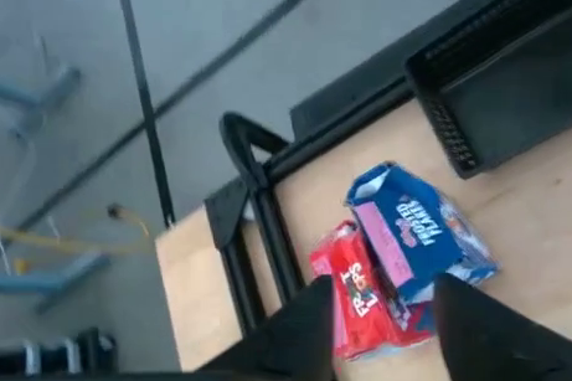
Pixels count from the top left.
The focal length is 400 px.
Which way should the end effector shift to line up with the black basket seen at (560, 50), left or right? Right, no doubt.
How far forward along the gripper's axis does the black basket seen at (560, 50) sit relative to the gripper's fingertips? Around 0.230 m to go.
